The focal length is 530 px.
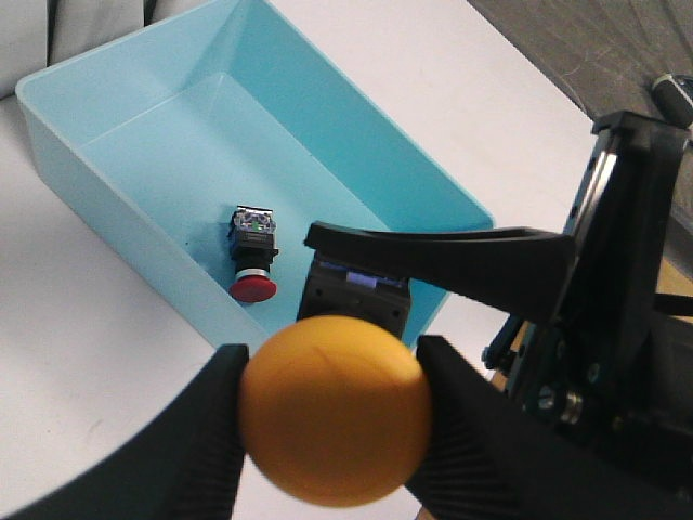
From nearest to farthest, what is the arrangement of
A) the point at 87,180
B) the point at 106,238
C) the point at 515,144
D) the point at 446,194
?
the point at 87,180, the point at 106,238, the point at 446,194, the point at 515,144

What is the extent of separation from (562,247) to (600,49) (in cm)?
102.0

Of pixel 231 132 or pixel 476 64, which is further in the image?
pixel 476 64

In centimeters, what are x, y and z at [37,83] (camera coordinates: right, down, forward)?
(-20.4, -10.0, 35.4)

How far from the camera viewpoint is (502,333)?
0.584ft

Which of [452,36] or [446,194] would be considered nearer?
[446,194]

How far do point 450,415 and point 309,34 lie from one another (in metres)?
0.61

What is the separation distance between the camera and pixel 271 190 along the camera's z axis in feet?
1.69

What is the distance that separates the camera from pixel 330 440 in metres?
0.10

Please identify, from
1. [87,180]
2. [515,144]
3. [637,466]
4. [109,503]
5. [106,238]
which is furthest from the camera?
[515,144]

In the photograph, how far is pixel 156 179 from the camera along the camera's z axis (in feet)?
1.54

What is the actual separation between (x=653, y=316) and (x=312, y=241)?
93 mm

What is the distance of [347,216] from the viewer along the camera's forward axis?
1.779 ft

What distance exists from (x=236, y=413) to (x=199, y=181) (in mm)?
410

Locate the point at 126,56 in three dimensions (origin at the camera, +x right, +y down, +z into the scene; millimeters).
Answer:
(-169, -137, 409)

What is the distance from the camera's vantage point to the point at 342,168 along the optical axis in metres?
0.55

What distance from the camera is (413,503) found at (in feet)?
1.48

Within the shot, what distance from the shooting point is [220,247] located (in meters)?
0.47

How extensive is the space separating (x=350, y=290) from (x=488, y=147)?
60.1cm

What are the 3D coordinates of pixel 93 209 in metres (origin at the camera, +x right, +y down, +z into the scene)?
(-0.187, -0.020, 0.395)

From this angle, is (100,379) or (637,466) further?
(100,379)

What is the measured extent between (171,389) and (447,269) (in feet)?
1.04

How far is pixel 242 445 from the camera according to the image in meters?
0.10
